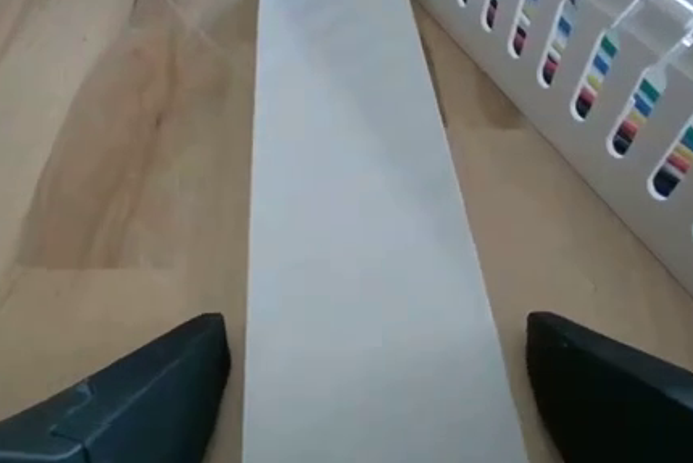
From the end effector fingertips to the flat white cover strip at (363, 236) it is 2.3 cm.
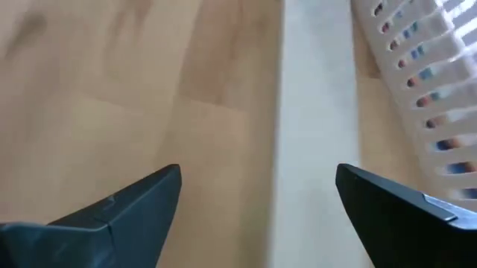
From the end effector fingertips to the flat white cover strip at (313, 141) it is 5.3 cm.
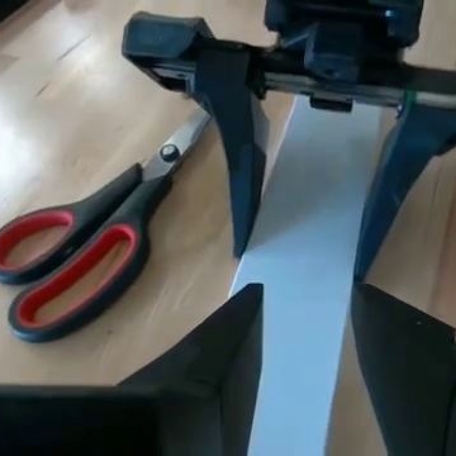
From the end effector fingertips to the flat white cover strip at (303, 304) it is 7.0 cm.
